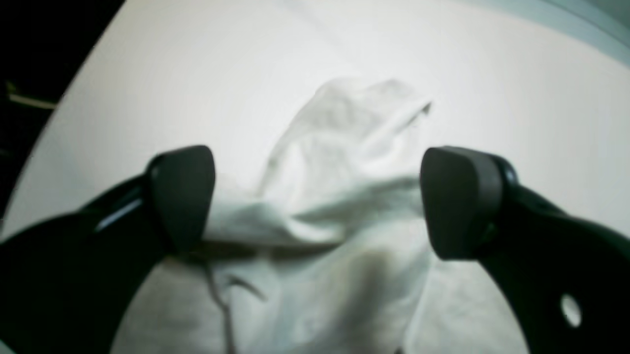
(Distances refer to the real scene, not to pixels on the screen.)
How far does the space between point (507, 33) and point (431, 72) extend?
13.8 centimetres

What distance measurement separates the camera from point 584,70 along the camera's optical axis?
1.088ft

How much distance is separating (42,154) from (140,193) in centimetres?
26.2

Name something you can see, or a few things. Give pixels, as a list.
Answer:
- t-shirt (334,148)

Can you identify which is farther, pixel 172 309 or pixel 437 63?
pixel 437 63

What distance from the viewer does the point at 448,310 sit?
0.213 m

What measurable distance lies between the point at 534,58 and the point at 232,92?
369 mm

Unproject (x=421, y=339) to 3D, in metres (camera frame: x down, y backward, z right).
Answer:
(0.122, -0.204, 0.078)

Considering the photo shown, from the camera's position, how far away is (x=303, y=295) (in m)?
0.205

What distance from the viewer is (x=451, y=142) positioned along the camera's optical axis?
0.273 metres

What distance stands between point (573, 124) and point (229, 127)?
1.231 ft

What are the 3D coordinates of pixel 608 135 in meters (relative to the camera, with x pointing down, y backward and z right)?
(-0.049, -0.294, 0.323)

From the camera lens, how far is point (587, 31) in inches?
14.27

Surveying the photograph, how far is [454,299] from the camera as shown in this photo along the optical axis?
8.51 inches

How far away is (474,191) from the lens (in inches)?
2.67

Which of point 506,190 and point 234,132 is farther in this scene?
point 234,132

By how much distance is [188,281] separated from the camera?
8.15 inches

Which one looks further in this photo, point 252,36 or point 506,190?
point 252,36
